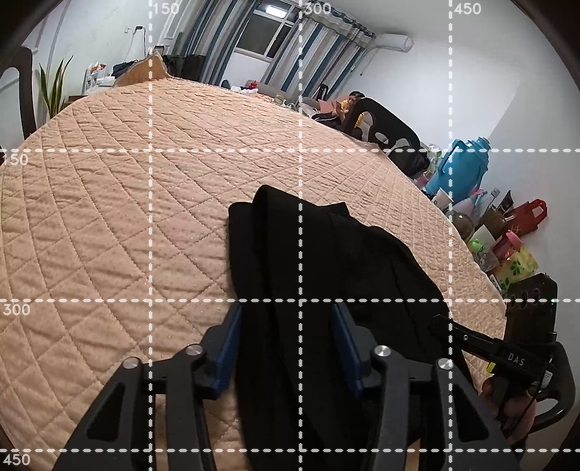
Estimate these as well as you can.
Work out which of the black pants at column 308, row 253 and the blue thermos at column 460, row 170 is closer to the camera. the black pants
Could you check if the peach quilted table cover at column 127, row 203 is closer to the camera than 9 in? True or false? true
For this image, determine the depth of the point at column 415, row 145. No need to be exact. 30 in
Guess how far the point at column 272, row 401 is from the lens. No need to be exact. 3 in
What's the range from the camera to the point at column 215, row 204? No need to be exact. 7 in
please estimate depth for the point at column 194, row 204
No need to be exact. 6 in
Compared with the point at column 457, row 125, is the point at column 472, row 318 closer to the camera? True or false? true
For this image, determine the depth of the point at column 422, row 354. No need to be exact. 5 in
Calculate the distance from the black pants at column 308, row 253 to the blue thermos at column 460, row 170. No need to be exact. 32 in
